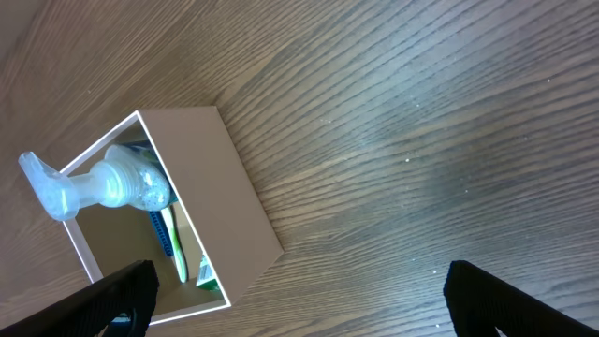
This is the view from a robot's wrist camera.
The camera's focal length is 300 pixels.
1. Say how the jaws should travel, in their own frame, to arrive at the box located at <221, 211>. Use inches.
It's 2.9in left, 3.4in down and 6.9in forward.
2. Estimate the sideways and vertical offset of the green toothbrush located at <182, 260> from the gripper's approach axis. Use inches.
Shift 6.2in left and 8.5in down.
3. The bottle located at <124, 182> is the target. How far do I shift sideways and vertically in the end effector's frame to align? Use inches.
Move 5.8in left and 1.8in down.
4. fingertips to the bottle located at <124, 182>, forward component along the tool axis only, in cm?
About 15.4cm, forward only.
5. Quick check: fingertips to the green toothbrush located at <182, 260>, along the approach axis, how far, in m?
0.248m ahead.
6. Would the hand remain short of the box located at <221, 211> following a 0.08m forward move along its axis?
yes
